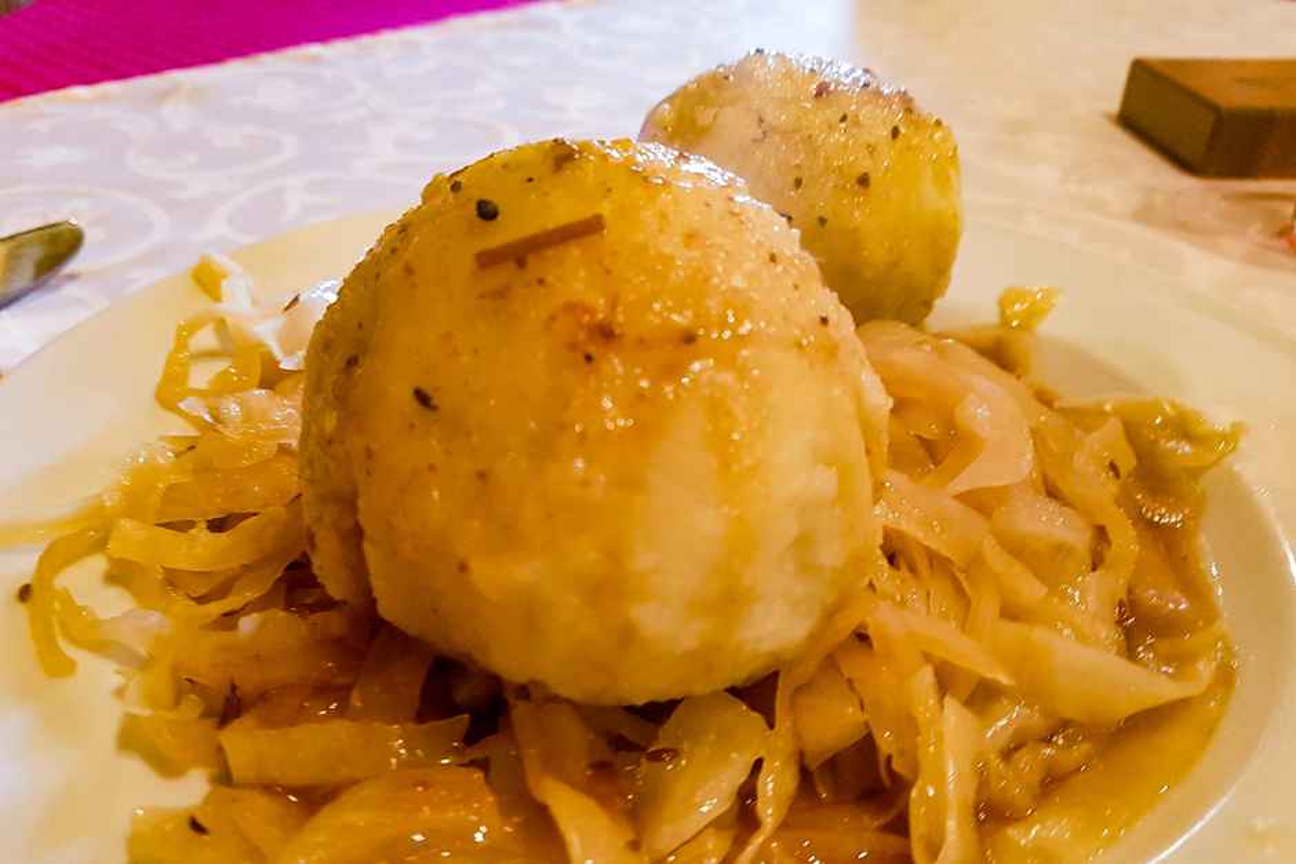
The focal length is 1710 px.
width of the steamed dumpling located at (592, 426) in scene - 2.8 inches.
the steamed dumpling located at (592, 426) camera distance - 7.9 inches.
